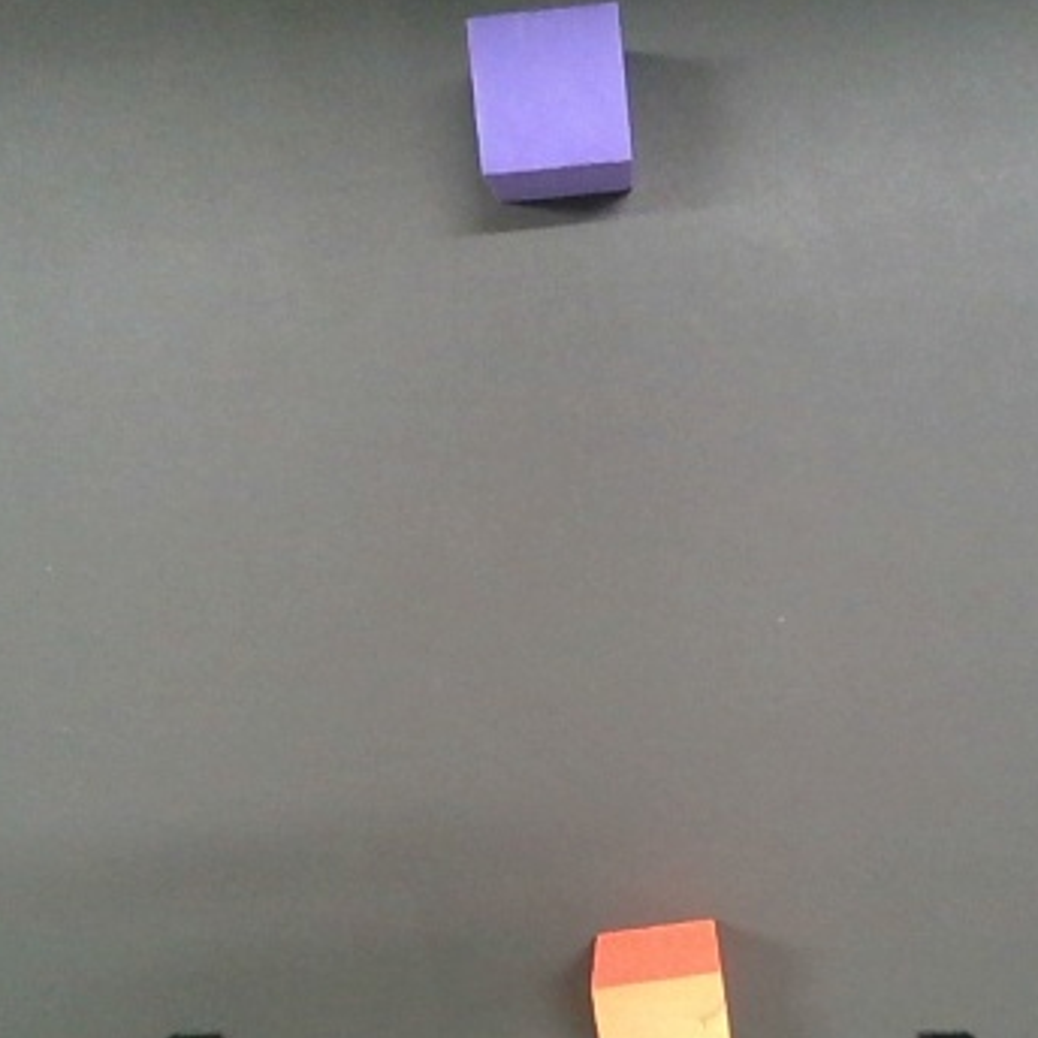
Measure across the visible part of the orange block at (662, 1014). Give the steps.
Real size ≈ 6.0 cm
Opposite edges: (595, 1023), (724, 1006)
Apparent size = √((724 − 595)² + (1023 − 1006)²) = 130 px
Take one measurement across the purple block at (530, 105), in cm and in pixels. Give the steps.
Real size ≈ 6.1 cm
Opposite edges: (474, 111), (624, 96)
Apparent size = √((624 − 474)² + (111 − 96)²) = 151 px
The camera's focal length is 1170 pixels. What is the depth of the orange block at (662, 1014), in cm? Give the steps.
Distance from the camera = focal length × real size / apparent size = 1170 × 6.0 / 130 = 54.0 cm
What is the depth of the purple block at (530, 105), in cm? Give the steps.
Distance from the camera = focal length × real size / apparent size = 1170 × 6.1 / 151 = 47.3 cm
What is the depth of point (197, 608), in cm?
56.7
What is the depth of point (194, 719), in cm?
57.7
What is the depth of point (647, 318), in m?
0.538
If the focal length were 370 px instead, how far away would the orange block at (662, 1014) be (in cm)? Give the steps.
Distance from the camera = focal length × real size / apparent size = 370 × 6.0 / 130 = 17.1 cm
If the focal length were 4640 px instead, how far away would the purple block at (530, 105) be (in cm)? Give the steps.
Distance from the camera = focal length × real size / apparent size = 4640 × 6.1 / 151 = 187.4 cm
